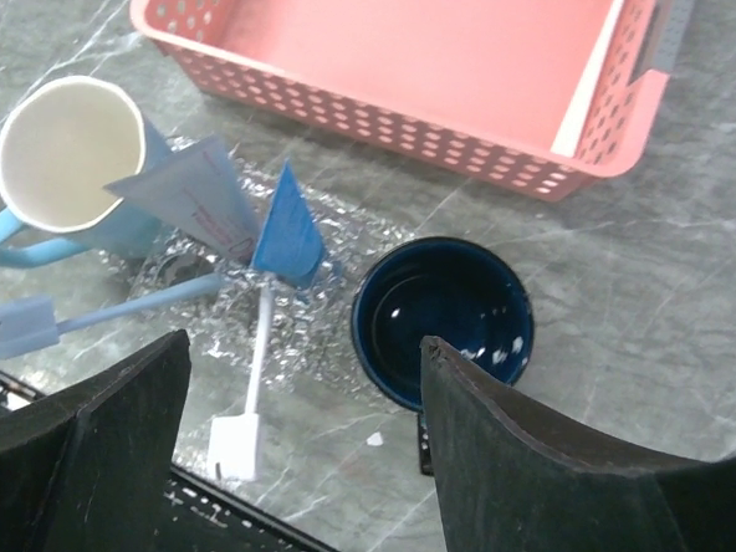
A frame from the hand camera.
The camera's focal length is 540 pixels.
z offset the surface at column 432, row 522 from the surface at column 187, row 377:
19.4 centimeters
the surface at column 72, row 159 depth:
29.8 centimeters
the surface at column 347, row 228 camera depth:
36.9 centimeters
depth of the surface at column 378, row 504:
34.2 centimeters
